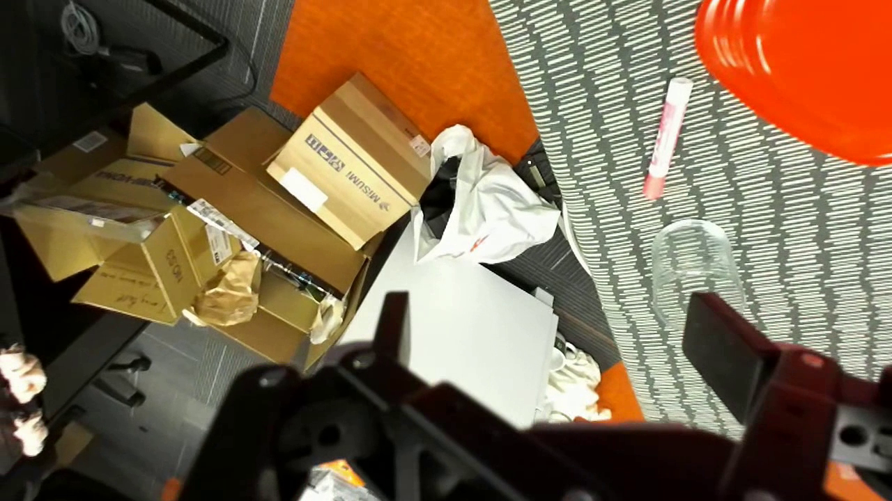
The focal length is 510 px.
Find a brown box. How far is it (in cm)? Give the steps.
Location: (351, 164)
Endpoints: (308, 117), (407, 211)
Size in pixels = √((407 − 308)² + (211 − 117)²) = 137 px
Real size ≈ 28.5 cm
Distance from the camera = focal length × real size ÷ size in pixels = 510 × 28.5 ÷ 137 = 106.1 cm
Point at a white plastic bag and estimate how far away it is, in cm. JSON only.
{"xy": [503, 220], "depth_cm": 122.2}
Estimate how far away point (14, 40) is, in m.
1.361
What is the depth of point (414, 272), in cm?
122.4
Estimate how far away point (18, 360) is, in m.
1.048
